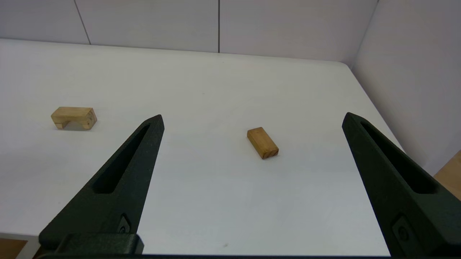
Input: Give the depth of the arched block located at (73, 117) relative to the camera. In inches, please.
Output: 15.1 in
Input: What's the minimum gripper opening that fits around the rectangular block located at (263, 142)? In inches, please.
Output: 1.2 in
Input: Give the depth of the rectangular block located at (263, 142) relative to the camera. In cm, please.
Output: 36.8 cm
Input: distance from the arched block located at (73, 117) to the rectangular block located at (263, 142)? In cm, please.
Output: 31.5 cm
